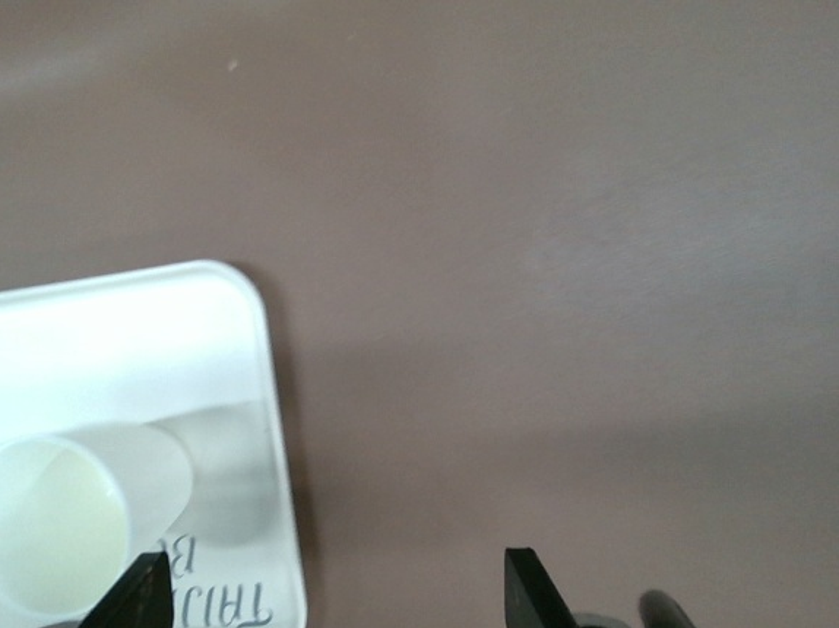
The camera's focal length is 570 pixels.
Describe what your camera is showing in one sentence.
A white tray with rounded corners and a white cup on it sits at the left of a plain brownish surface, with dark gripper fingers showing at the bottom edge.
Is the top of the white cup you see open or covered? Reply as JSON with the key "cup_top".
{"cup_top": "open"}
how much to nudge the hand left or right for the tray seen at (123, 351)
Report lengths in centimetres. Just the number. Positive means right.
-12.7
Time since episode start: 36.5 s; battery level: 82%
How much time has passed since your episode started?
36.5 s
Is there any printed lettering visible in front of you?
Yes, there is.
